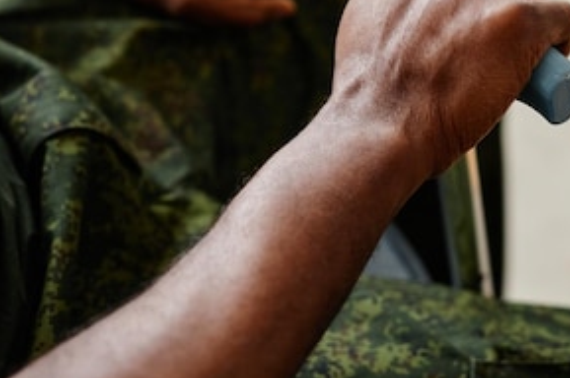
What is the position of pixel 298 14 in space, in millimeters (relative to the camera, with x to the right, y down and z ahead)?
(10, -128, 1023)

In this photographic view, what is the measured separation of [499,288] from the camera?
3.75ft

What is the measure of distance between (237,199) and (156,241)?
21 cm

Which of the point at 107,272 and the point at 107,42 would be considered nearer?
the point at 107,272

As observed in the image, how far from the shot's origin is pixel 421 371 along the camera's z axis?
2.56ft

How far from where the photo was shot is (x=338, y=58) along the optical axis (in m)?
0.70

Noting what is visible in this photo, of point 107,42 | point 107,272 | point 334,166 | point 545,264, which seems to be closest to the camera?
point 334,166

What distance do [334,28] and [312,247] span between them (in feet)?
1.41

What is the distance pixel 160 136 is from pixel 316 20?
174 millimetres

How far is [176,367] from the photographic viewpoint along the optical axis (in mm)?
591

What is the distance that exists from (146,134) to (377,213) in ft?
1.00

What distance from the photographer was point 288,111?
3.35ft

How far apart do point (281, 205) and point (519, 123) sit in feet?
3.52

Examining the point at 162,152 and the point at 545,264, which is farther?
the point at 545,264

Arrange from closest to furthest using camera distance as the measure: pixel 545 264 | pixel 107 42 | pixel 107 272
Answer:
pixel 107 272 → pixel 107 42 → pixel 545 264

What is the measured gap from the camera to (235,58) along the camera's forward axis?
100 cm

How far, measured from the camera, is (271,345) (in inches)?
23.9

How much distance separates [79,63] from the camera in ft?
3.16

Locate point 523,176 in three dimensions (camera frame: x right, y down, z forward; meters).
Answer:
(0.27, -0.01, 1.61)

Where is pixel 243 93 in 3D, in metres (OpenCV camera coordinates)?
(-0.03, -0.07, 1.00)

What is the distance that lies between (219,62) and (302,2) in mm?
81

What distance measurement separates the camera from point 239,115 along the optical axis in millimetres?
1003
